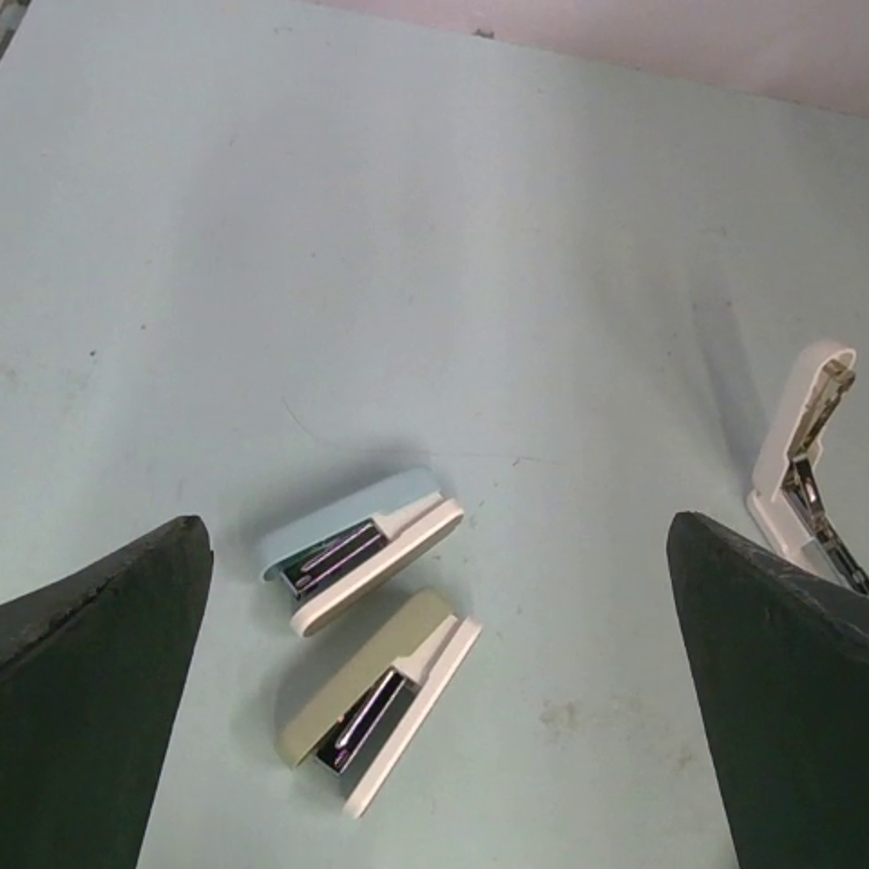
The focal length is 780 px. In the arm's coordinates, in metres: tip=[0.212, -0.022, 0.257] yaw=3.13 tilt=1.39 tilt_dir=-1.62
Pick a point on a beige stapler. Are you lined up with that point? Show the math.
Beige stapler: at (382, 703)
Spot straight below the gripper: (357, 723)
Gap right in the image ~ 0.011 m
Gap up in the image ~ 0.008 m
Image right, in the arm's axes = (cos(yaw), sin(yaw)) = (cos(3.13), sin(3.13)) = (-1.000, 0.012)
Image up, in the arm's axes = (-sin(yaw), cos(yaw)) = (-0.012, -1.000)
Move = gap right * image right + gap up * image up = 0.011 * (-1.000, 0.012) + 0.008 * (-0.012, -1.000) = (-0.011, -0.008) m
Goal = tip + move = (0.212, -0.022) + (-0.011, -0.008) = (0.201, -0.030) m
Distance to move = sqrt((-0.011)**2 + (-0.008)**2) = 0.014 m
Lined up (within 0.02 m)? 0.014 < 0.02, so yes
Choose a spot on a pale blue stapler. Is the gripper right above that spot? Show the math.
Pale blue stapler: at (362, 549)
Spot straight below the gripper: (357, 723)
Gap right in the image ~ -0.001 m
Gap up in the image ~ 0.082 m
Image right, in the arm's axes = (cos(yaw), sin(yaw)) = (cos(3.13), sin(3.13)) = (-1.000, 0.012)
Image up, in the arm's axes = (-sin(yaw), cos(yaw)) = (-0.012, -1.000)
Move = gap right * image right + gap up * image up = -0.001 * (-1.000, 0.012) + 0.082 * (-0.012, -1.000) = (0.000, -0.082) m
Goal = tip + move = (0.212, -0.022) + (0.000, -0.082) = (0.212, -0.104) m
Distance to move = sqrt(0.000**2 + (-0.082)**2) = 0.082 m
Lined up (within 0.02 m)? 0.082 >= 0.02, so no
